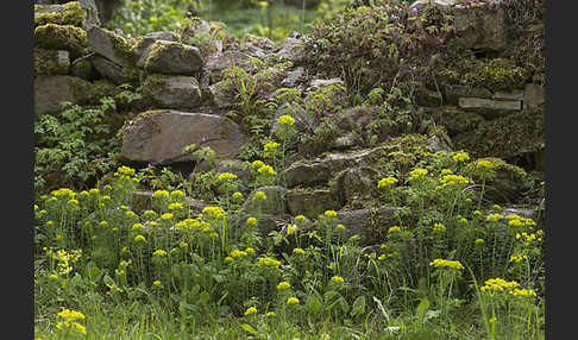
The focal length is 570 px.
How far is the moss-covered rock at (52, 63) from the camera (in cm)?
569.9
